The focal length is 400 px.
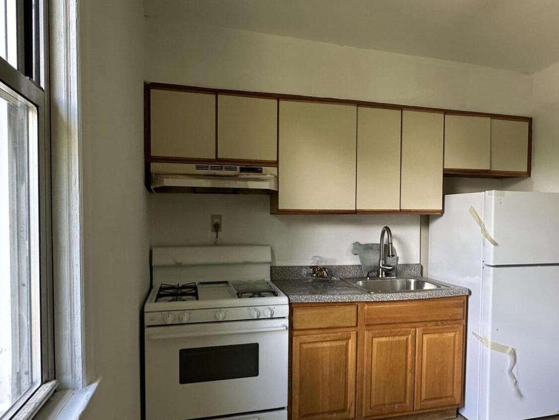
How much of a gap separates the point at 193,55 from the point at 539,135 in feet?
8.70

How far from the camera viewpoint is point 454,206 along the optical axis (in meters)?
2.75

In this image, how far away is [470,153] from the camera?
114 inches

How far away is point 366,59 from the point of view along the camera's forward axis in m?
2.88

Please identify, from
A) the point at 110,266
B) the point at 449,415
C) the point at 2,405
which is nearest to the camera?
the point at 2,405

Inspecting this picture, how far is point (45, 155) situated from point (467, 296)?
250 cm

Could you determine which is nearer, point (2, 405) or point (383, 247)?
point (2, 405)

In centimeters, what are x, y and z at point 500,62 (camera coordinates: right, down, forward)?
(172, -113, 294)

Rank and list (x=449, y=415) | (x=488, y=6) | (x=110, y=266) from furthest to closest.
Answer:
(x=449, y=415) → (x=488, y=6) → (x=110, y=266)

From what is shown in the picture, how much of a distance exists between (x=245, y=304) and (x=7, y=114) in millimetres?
1505

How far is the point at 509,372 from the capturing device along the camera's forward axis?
2396mm

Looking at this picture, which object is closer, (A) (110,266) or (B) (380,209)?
(A) (110,266)

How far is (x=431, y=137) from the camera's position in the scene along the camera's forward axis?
283cm

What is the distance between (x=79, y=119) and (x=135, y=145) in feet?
3.19

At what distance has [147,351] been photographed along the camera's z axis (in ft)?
6.98

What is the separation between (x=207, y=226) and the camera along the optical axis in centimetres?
284

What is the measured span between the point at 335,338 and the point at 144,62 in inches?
80.3

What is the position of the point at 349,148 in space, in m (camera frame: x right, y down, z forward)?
(0.50, -0.42, 2.72)

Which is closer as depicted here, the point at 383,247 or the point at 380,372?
the point at 380,372

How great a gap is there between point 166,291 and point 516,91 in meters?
3.06

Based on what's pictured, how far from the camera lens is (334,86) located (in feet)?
9.25

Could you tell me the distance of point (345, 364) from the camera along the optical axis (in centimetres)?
240

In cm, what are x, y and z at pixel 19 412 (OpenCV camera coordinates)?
(-55, 44, 91)
